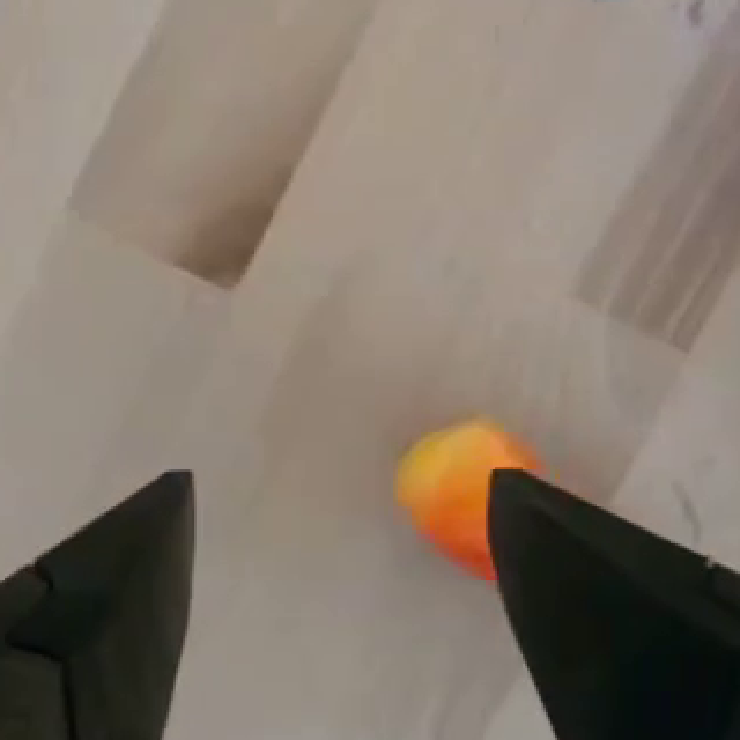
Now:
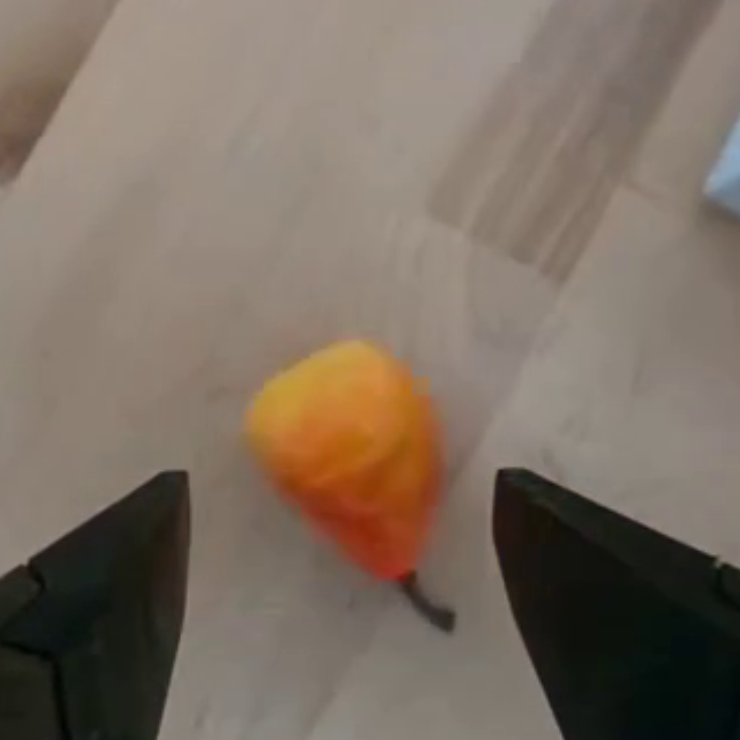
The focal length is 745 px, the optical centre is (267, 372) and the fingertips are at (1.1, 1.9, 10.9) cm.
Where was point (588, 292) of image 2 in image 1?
[710, 357]
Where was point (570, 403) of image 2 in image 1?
[698, 448]
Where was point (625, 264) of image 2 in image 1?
out of view
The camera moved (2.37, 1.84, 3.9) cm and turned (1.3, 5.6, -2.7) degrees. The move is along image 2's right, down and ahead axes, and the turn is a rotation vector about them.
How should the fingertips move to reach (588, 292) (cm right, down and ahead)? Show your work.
Match in image 1: (710, 357)
Lens distortion: small
Without the rotation = (710, 357) rotated by (-1.3, -5.6, 2.7) degrees = (616, 392)
Disparity in y = 392 − 292 = 100 px
Pixels from centre = 392 − 372 = 20 px
Depth = (focal length × move down − pixels from centre × move ahead) ÷ disparity = (745 × 1.84 − 20 × 3.9) ÷ 100 = (1370.8 − 78) ÷ 100 = 1292.8 ÷ 100 = 12.9 cm
Right of the camera = (x − centre x) × depth ÷ focal length = (588 − 267) × 12.9 ÷ 745 = 5.6 cm
Down from the camera = (y − centre y) × depth ÷ focal length = (292 − 372) × 12.9 ÷ 745 = -1.4 cm
Offset = (right, down, depth) − fingertips = (5.6, -1.4, 12.9) − (1.1, 1.9, 10.9) = (4.5, -3.3, 2.0) cm
Between the fingers? no
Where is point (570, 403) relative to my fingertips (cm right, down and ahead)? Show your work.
Match in image 1: (698, 448)
Lens distortion: small
Without the rotation = (698, 448) rotated by (-1.3, -5.6, 2.7) degrees = (603, 479)
Disparity in y = 479 − 403 = 76 px
Pixels from centre = 479 − 372 = 107 px
Depth = (focal length × move down − pixels from centre × move ahead) ÷ disparity = (745 × 1.84 − 107 × 3.9) ÷ 76 = (1370.8 − 417.3) ÷ 76 = 953.5 ÷ 76 = 12.5 cm
Right of the camera = (x − centre x) × depth ÷ focal length = (570 − 267) × 12.5 ÷ 745 = 5.1 cm
Down from the camera = (y − centre y) × depth ÷ focal length = (403 − 372) × 12.5 ÷ 745 = 0.5 cm
Offset = (right, down, depth) − fingertips = (5.1, 0.5, 12.5) − (1.1, 1.9, 10.9) = (4.0, -1.4, 1.6) cm
Between the fingers? no
